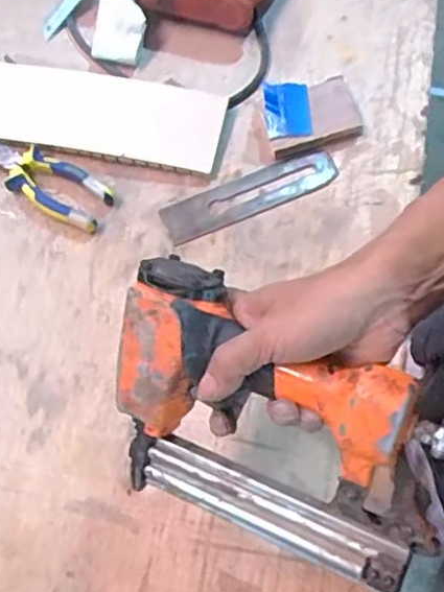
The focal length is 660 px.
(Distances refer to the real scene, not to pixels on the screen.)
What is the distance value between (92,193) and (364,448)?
408 mm

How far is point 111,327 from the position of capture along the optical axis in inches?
24.57

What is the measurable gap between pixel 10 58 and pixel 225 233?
1.041 ft

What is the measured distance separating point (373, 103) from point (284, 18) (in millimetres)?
145

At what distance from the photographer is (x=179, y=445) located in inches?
18.50

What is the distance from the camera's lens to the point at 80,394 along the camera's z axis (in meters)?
0.61

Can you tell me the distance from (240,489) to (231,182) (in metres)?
0.34

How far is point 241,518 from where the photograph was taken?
451 millimetres

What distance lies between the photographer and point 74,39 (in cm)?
76.1

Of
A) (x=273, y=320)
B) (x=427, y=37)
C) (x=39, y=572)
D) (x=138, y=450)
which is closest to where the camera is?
(x=273, y=320)

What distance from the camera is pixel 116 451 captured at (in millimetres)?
584

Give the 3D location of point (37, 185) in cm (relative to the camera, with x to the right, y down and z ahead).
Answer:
(-18.7, -11.0, 68.2)

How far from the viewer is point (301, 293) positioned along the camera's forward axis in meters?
0.40

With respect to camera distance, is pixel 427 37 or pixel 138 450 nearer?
pixel 138 450

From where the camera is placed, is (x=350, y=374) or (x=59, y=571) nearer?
(x=350, y=374)

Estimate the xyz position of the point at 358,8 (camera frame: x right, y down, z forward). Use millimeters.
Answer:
(152, -316, 753)

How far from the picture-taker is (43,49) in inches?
29.80

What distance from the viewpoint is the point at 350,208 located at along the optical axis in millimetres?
664

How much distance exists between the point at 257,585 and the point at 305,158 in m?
0.41

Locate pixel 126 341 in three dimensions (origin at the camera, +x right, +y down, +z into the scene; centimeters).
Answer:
(-6.3, 3.2, 44.1)

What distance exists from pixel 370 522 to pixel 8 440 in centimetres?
33.6

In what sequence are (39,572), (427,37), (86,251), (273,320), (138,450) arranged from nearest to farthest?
(273,320)
(138,450)
(39,572)
(86,251)
(427,37)

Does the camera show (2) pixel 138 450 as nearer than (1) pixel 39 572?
Yes
